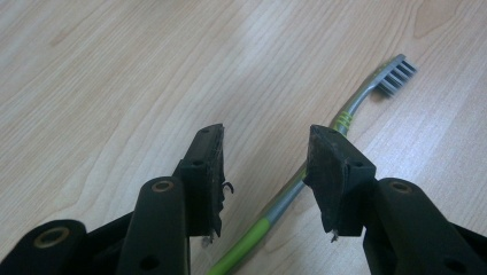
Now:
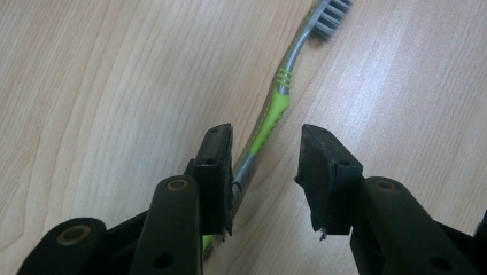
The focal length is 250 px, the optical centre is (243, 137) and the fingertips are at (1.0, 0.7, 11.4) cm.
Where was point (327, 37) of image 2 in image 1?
[390, 94]
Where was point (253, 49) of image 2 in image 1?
[319, 91]
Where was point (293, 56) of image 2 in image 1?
[356, 103]
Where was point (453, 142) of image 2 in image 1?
out of view
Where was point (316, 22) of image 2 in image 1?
[382, 79]
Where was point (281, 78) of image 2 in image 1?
[343, 119]
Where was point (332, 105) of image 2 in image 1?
[384, 155]
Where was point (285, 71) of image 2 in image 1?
[347, 114]
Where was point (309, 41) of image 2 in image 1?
[371, 95]
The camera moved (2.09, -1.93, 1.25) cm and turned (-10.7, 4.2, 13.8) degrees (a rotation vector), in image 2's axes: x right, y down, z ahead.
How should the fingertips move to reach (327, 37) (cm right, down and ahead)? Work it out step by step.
In image 1: (390, 94)
Lens distortion: small
With the camera's turn undone = (390, 94) rotated by (10.7, -4.2, -13.8) degrees = (355, 13)
Shift in x = 355 − 327 = 28 px
Pixels from centre = 355 − 243 = 112 px
Depth = (focal length × move right − pixels from centre × move ahead) ÷ shift = (250 × 2.09 − 112 × 1.25) ÷ 28 = (522.5 − 140) ÷ 28 = 382.5 ÷ 28 = 13.7 cm
Right of the camera = (x − centre x) × depth ÷ focal length = (327 − 243) × 13.7 ÷ 250 = 4.6 cm
Down from the camera = (y − centre y) × depth ÷ focal length = (37 − 137) × 13.7 ÷ 250 = -5.5 cm
Offset = (right, down, depth) − fingertips = (4.6, -5.5, 13.7) − (1.0, 0.7, 11.4) = (3.6, -6.2, 2.3) cm
Is that point where the fingertips would close? no
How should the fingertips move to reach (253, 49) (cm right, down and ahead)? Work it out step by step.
In image 1: (319, 91)
Lens distortion: small
With the camera's turn undone = (319, 91) rotated by (10.7, -4.2, -13.8) degrees = (284, 26)
Shift in x = 284 − 253 = 31 px
Pixels from centre = 284 − 243 = 41 px
Depth = (focal length × move right − pixels from centre × move ahead) ÷ shift = (250 × 2.09 − 41 × 1.25) ÷ 31 = (522.5 − 51.25) ÷ 31 = 471.25 ÷ 31 = 15.2 cm
Right of the camera = (x − centre x) × depth ÷ focal length = (253 − 243) × 15.2 ÷ 250 = 0.6 cm
Down from the camera = (y − centre y) × depth ÷ focal length = (49 − 137) × 15.2 ÷ 250 = -5.4 cm
Offset = (right, down, depth) − fingertips = (0.6, -5.4, 15.2) − (1.0, 0.7, 11.4) = (-0.4, -6.1, 3.8) cm
Is that point where the fingertips would close? no
